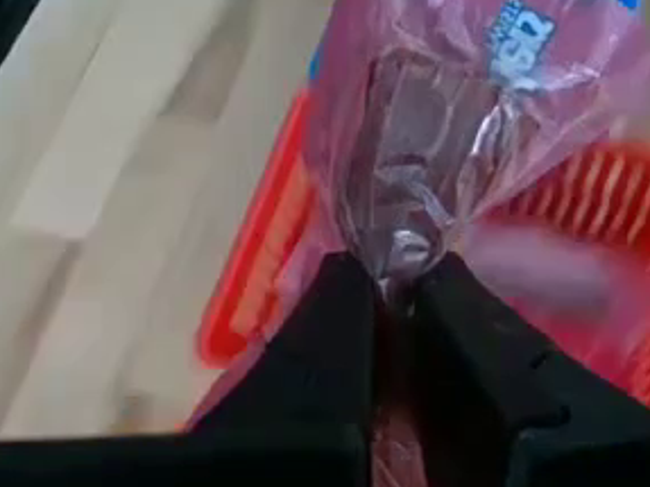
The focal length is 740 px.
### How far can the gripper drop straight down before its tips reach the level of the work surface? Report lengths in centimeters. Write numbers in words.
eighteen centimetres

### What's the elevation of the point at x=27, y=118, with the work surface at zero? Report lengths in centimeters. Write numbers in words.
zero centimetres

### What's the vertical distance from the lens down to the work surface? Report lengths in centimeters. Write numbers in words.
twenty-eight centimetres

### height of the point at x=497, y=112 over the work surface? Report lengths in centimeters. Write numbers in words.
nineteen centimetres

